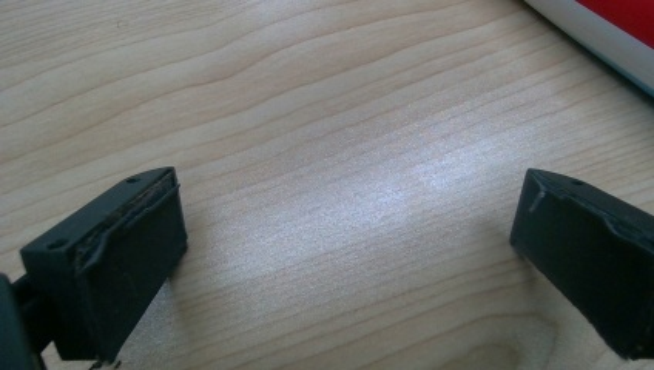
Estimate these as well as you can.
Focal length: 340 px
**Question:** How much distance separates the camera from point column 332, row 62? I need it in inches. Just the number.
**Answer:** 4.8

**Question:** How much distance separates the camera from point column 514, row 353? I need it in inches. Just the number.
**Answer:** 3.4

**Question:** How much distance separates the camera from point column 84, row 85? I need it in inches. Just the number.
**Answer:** 4.6

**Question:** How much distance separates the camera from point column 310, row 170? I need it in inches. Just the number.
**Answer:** 4.2

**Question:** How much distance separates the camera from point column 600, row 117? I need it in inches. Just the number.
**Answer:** 4.6

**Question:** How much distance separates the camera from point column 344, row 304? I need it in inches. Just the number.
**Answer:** 3.6

